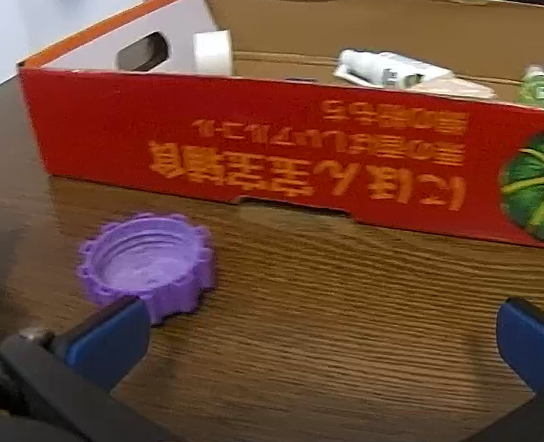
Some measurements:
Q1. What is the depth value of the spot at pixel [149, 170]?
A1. 10.9 inches

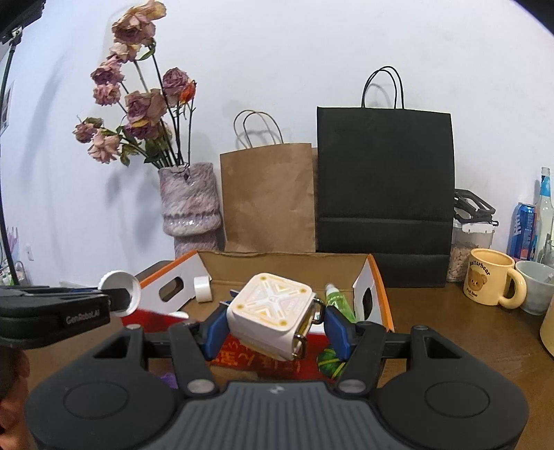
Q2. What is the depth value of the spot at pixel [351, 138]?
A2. 15.9 inches

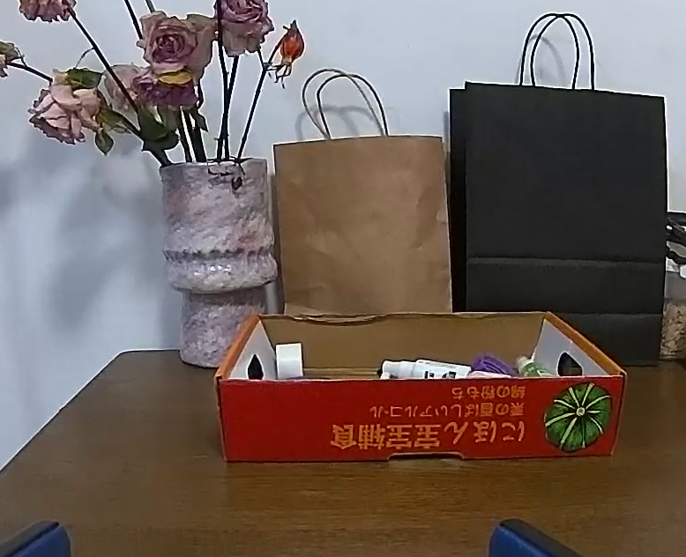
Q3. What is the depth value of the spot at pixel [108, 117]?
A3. 26.7 inches

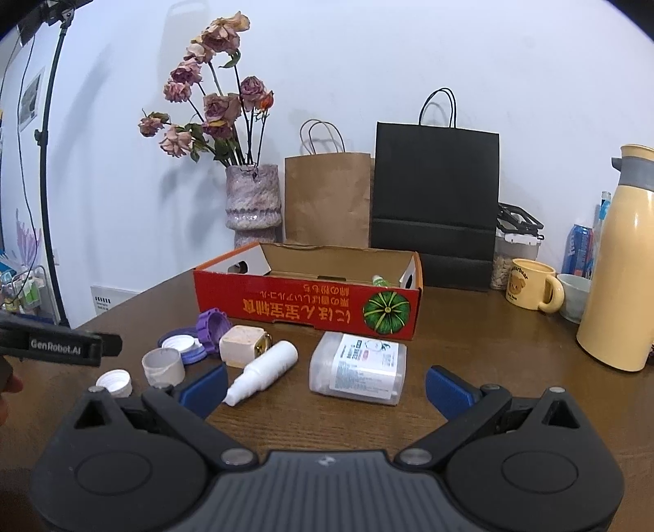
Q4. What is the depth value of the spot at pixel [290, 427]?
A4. 9.5 inches

